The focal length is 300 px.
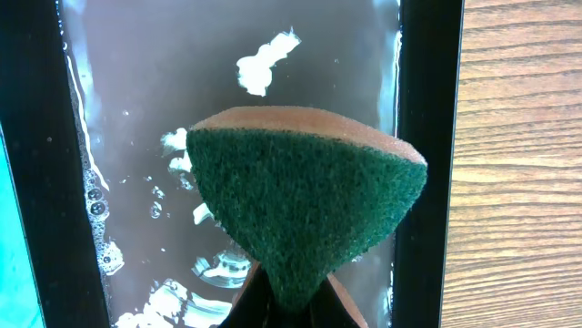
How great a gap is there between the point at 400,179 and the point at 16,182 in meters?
0.140

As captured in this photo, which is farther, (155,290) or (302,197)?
(155,290)

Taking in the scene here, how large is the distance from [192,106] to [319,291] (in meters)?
0.120

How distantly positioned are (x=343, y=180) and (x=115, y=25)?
142mm

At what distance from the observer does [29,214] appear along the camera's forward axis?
0.119m

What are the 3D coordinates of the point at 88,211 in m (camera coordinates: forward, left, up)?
(0.155, 0.106, -0.026)

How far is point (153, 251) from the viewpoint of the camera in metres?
0.166

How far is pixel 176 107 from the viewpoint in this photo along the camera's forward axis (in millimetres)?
154

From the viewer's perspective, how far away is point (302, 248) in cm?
6.9

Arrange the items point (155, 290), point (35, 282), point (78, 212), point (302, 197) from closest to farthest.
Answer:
point (302, 197) → point (35, 282) → point (78, 212) → point (155, 290)

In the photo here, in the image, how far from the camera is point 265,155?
2.53 inches

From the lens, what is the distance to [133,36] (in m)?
0.144

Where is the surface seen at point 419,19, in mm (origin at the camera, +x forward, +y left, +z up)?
(149, -67, 73)

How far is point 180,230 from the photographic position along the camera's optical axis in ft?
0.546

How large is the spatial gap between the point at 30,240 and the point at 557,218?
0.310m

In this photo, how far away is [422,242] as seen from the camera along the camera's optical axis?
16.6 centimetres

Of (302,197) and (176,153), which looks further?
(176,153)

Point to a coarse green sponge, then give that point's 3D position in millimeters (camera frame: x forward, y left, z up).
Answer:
(305, 205), at (66, -4, -10)
